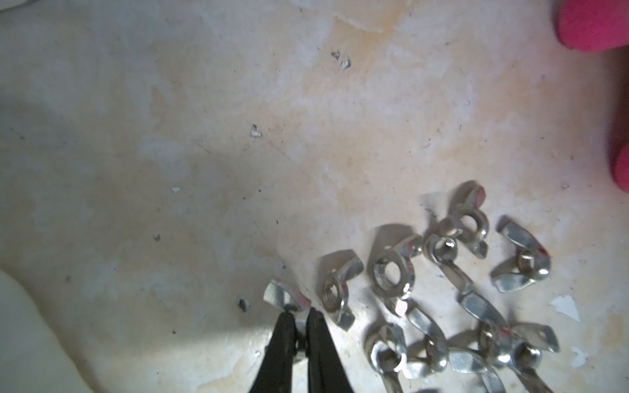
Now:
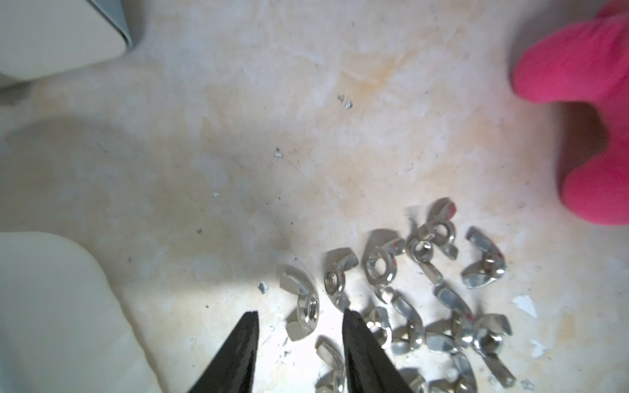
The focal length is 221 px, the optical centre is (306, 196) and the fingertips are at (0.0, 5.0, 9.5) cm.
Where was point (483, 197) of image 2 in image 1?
[517, 178]
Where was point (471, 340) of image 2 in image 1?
[508, 359]
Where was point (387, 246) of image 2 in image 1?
[401, 246]
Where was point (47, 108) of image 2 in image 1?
out of view
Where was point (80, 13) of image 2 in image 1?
out of view
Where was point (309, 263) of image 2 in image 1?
[301, 271]
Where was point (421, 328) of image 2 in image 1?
[444, 345]
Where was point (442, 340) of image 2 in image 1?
[469, 358]
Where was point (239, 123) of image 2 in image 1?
[201, 93]
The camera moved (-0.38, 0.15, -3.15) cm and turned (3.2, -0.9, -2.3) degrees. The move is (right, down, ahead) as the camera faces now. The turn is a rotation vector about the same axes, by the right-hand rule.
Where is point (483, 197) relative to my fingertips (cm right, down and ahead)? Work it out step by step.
Same point in image 1: (517, 178)
Lens distortion: small
Without the rotation = (517, 178) rotated by (-3.2, 0.9, 2.3) degrees = (524, 199)
Disparity in x = 524 - 483 = 41 px
Pixels from centre = 524 - 306 = 218 px
Depth = (focal length * move right - pixels from centre * move ahead) / disparity = (221 * (-0.38) - 218 * (-3.15)) / 41 = (-83.98 - (-686.7)) / 41 = 602.72 / 41 = 14.7 cm
Right of the camera = (x - centre x) * depth / focal length = (483 - 306) * 14.7 / 221 = 11.8 cm
Down from the camera = (y - centre y) * depth / focal length = (197 - 196) * 14.7 / 221 = 0.1 cm
Offset = (right, down, depth) - fingertips = (11.8, 0.1, 14.7) - (0.0, 5.0, 9.5) = (11.8, -4.9, 5.2) cm
Between the fingers? no
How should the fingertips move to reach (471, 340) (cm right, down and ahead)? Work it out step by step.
Same point in image 1: (508, 359)
Lens distortion: small
Without the rotation = (508, 359) rotated by (-3.2, 0.9, 2.3) degrees = (517, 390)
Disparity in y = 390 - 340 = 50 px
Pixels from centre = 390 - 196 = 194 px
Depth = (focal length * move down - pixels from centre * move ahead) / disparity = (221 * 0.15 - 194 * (-3.15)) / 50 = (33.15 - (-611.1)) / 50 = 644.25 / 50 = 12.9 cm
Right of the camera ≈ 9.7 cm
Down from the camera ≈ 7.9 cm
Offset = (right, down, depth) - fingertips = (9.7, 7.9, 12.9) - (0.0, 5.0, 9.5) = (9.7, 2.9, 3.4) cm
Between the fingers? no
